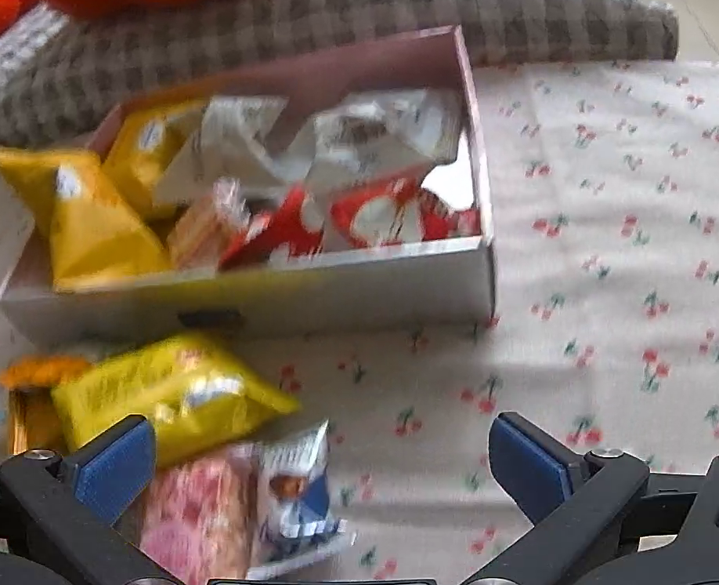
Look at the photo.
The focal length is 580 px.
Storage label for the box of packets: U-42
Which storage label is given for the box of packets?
The box of packets has the storage label U-42.
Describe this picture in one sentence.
A gripper is held over a pale cloth with a cherry print, where an open box of wrapped packets sits with more packets lying in front of it.
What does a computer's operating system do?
It manages the computer's hardware and lets other programs run on it.
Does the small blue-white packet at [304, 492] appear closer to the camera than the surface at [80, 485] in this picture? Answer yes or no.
No.
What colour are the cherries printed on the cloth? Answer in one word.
Red
